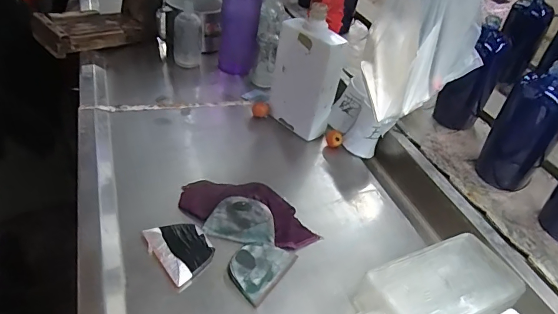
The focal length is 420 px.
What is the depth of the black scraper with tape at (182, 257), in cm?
47.6
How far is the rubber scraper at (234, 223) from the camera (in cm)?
50.9
